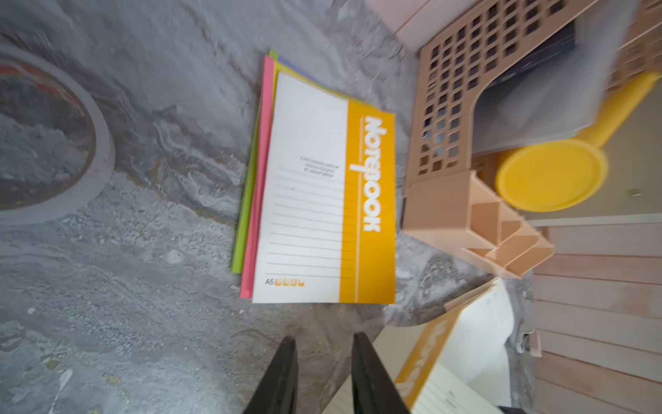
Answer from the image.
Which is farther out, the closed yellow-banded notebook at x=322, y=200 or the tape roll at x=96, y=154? It would be the closed yellow-banded notebook.
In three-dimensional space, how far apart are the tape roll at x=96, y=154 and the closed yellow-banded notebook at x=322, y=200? Close to 0.162 meters.
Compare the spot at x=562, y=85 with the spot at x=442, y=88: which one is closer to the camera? Should be the spot at x=562, y=85.
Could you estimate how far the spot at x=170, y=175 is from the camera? Roughly 0.185 meters.
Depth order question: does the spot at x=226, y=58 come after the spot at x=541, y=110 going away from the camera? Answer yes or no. no
